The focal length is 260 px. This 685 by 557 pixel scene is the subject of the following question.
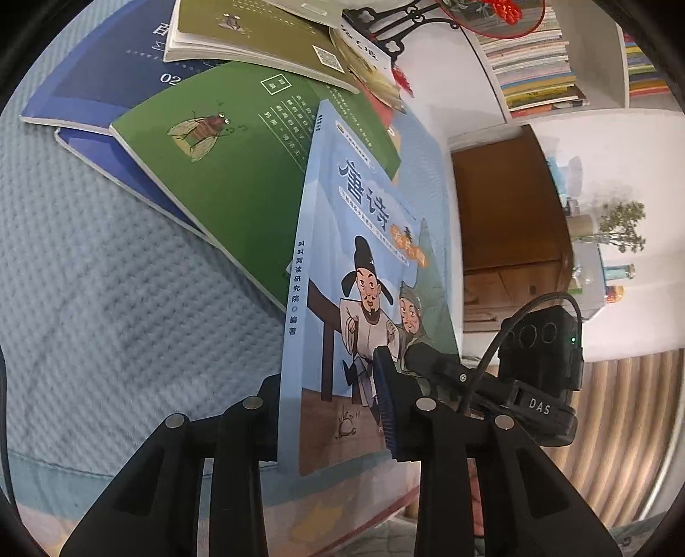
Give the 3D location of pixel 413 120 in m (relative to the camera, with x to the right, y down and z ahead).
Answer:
(0.122, -0.272, 0.363)

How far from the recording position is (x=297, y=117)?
0.481ft

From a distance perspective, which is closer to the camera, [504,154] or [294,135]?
[294,135]

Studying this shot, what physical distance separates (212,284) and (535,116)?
0.75 m

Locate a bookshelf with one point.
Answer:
[535, 64]

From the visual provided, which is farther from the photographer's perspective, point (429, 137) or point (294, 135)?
point (429, 137)

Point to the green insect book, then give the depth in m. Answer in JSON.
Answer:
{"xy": [223, 159], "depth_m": 0.111}

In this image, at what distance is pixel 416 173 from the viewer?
12.55 inches

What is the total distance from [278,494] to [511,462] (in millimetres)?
148

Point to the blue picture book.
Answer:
(364, 274)

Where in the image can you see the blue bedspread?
(107, 279)

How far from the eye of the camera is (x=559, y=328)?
0.15 m

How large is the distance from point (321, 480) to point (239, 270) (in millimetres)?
161

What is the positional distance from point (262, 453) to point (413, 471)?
0.988 ft

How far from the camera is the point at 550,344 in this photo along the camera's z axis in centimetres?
15.3

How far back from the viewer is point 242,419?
0.07 m

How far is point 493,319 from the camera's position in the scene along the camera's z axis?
3.122 ft

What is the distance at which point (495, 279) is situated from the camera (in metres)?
0.52

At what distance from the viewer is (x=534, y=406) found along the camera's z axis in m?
0.11

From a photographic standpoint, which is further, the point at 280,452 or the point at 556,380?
the point at 556,380

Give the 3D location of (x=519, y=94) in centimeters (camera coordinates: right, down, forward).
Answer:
(44.1, -46.9, 40.2)
